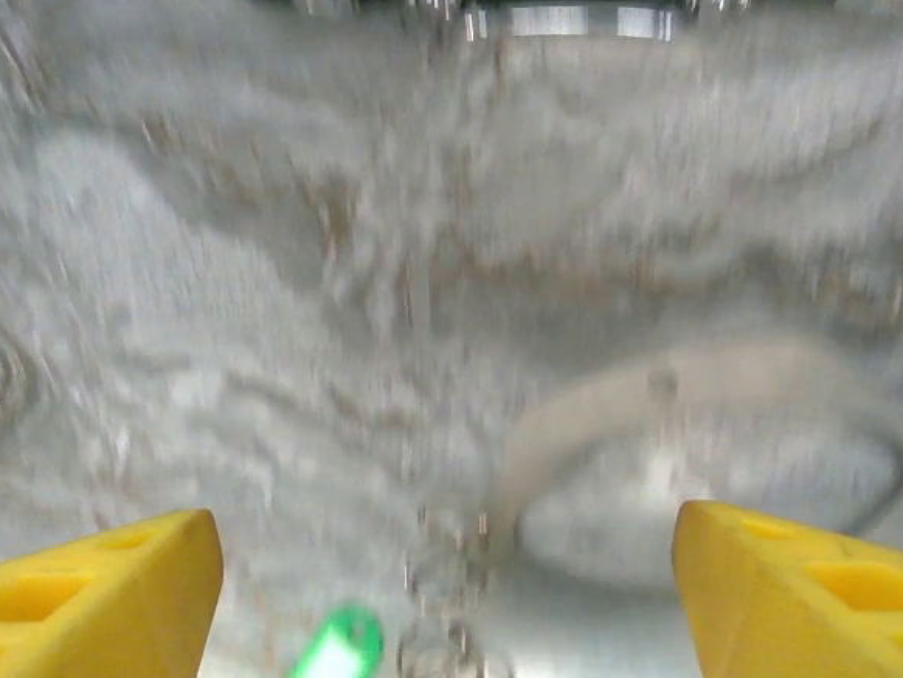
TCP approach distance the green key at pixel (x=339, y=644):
6 cm
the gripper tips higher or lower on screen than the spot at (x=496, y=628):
higher
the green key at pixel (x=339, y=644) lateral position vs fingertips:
left: 3 cm
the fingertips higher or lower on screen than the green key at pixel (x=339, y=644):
higher
